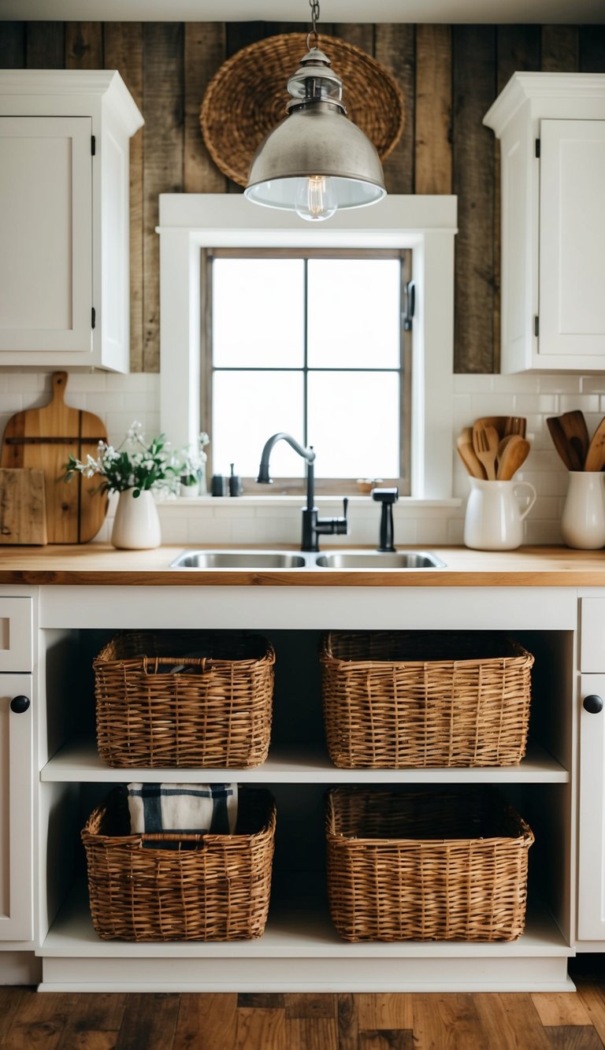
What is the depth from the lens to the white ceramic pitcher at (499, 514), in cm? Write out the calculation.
Edges: (498, 480), (498, 551)
Actual size across the line of sight ≈ 21.9 cm
Size in pixels = 551 - 480 = 71 px
Focal length ≈ 880 px
Depth = focal length * actual size / size in pixels = 880 * 21.9 / 71 = 271.4 cm
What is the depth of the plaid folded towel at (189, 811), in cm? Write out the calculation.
Edges: (128, 808), (238, 808)
Actual size across the line of sight ≈ 28.5 cm
Size in pixels = 238 - 128 = 110 px
Depth = focal length * actual size / size in pixels = 880 * 28.5 / 110 = 228.0 cm
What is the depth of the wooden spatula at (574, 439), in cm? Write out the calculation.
Edges: (570, 411), (584, 469)
Actual size across the line of sight ≈ 19.5 cm
Size in pixels = sqrt((584 - 570)^2 + (469 - 411)^2) = 60 px
Depth = focal length * actual size / size in pixels = 880 * 19.5 / 60 = 286.0 cm
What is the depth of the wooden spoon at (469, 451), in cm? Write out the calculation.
Edges: (464, 428), (480, 479)
Actual size across the line of sight ≈ 17.0 cm
Size in pixels = sqrt((480 - 464)^2 + (479 - 428)^2) = 53 px
Depth = focal length * actual size / size in pixels = 880 * 17.0 / 53 = 282.3 cm
